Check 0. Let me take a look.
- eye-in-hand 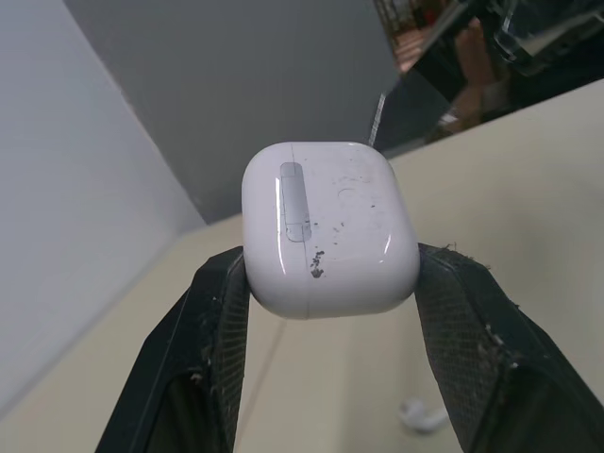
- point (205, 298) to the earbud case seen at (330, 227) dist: 3.2 centimeters
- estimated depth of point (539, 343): 6.2 centimeters
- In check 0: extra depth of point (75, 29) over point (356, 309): 62.4 centimeters
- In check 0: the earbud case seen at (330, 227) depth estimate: 8.7 centimeters
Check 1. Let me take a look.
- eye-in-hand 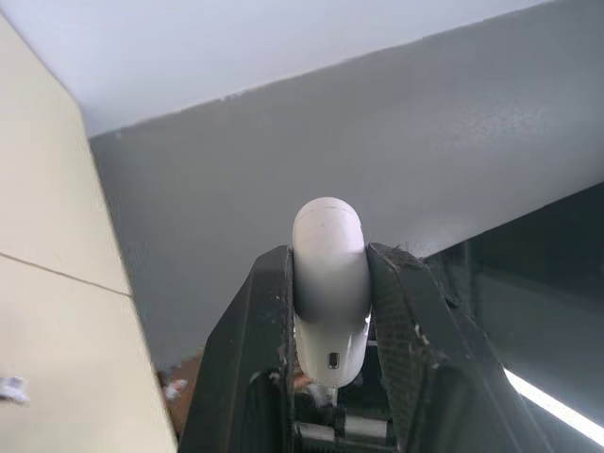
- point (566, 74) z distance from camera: 92.9 centimeters
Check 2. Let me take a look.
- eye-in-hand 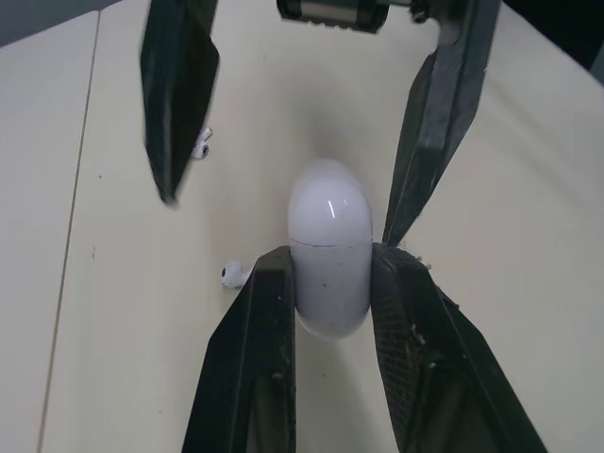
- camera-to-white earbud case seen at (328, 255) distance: 7.8 centimeters
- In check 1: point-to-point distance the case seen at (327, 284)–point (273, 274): 1.3 centimeters
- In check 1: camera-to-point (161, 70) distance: 72.3 centimeters
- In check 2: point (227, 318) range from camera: 6.9 centimeters
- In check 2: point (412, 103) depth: 10.2 centimeters
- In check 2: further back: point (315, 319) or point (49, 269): Point (49, 269)
